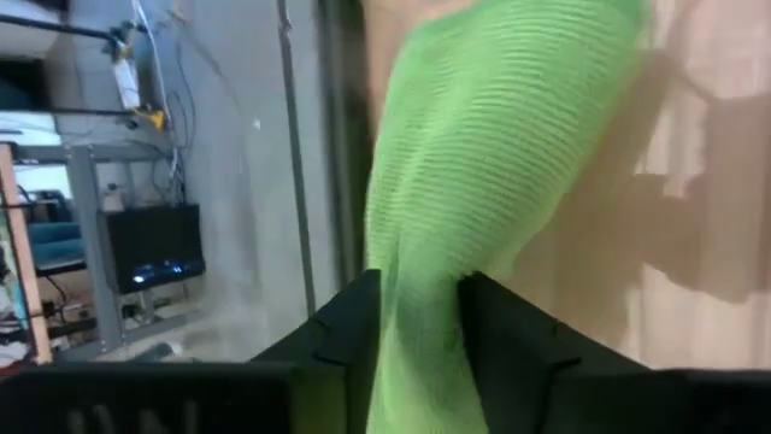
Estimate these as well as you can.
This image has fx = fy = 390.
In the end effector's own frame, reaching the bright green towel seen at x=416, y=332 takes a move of 3 millimeters left, 4 millimeters down and 14 millimeters back.
